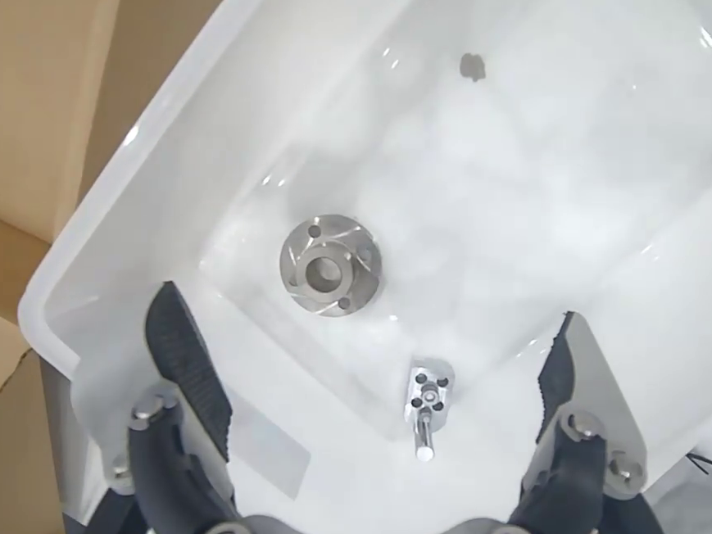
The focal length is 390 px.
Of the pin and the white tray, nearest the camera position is the white tray.
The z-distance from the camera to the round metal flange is 21cm.
